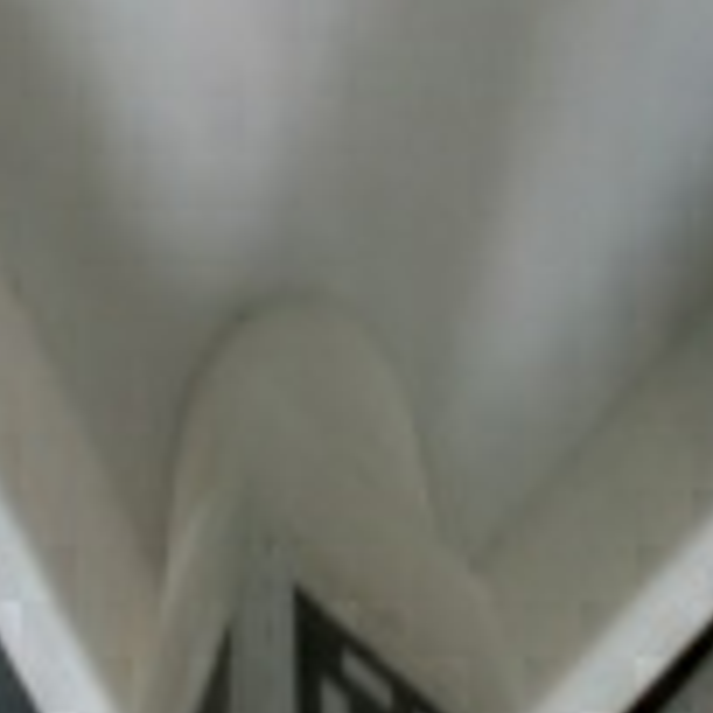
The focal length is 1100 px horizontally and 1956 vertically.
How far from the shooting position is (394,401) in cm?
14.4

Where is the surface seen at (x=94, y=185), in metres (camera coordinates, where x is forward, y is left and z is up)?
(0.141, 0.033, 0.012)

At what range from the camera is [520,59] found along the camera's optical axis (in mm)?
142

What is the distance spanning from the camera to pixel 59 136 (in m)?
0.14

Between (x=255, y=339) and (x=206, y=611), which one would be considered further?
(x=255, y=339)

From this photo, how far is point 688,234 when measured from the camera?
0.485 ft

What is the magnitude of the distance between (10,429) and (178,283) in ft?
0.08

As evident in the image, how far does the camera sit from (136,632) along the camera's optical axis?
13.7 centimetres

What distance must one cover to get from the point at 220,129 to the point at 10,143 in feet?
0.08

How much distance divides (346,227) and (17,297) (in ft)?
0.14

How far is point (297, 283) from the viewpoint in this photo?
0.15m

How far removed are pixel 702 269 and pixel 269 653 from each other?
7.9 cm

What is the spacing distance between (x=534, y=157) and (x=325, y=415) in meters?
0.04

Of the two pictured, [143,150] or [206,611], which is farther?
[143,150]

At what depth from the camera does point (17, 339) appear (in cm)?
14.0

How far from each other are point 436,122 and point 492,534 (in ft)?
0.11

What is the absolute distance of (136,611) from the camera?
0.14 metres

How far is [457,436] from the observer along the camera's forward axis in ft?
0.49

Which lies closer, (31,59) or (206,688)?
(206,688)

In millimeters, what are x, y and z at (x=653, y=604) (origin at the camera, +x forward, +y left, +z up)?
(137, -38, -18)

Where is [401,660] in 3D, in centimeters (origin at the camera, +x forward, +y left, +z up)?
(10.5, -0.4, -1.6)
